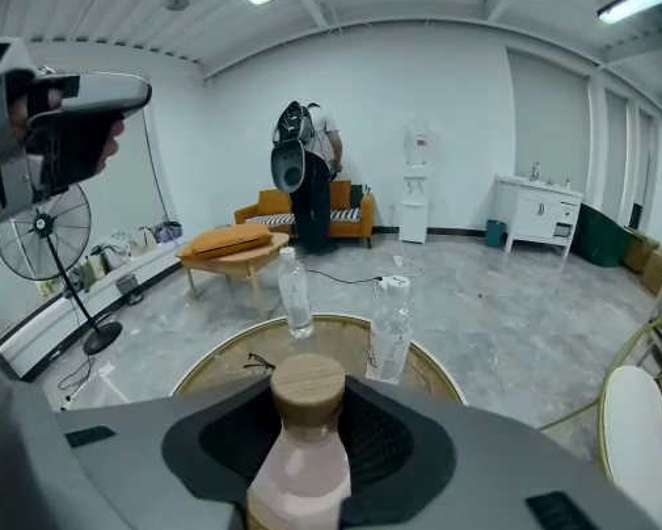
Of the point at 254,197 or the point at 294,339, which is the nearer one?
the point at 294,339

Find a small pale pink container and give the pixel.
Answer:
(298,483)

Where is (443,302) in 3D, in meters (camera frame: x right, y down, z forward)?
(0.757, 0.239, 1.243)

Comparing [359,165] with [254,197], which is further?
[254,197]

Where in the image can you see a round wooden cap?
(306, 390)

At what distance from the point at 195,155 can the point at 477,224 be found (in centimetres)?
386.4

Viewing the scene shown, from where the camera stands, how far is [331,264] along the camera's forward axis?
1895 millimetres

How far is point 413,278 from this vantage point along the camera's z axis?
1542 mm

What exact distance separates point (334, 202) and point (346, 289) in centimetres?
134.1

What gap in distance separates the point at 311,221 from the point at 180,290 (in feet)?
5.019

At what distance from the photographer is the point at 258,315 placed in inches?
49.52

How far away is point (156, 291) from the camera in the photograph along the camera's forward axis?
5.587 ft

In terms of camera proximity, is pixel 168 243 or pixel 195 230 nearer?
pixel 168 243

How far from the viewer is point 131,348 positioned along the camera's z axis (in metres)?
0.953

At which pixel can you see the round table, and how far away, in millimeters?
[207,360], 404 millimeters

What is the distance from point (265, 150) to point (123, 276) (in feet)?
7.770

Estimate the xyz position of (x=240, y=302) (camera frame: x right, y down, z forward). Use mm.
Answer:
(-700, 286, 1428)

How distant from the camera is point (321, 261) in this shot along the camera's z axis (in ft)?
6.442

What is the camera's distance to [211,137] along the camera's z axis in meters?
2.465

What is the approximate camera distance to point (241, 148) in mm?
2530
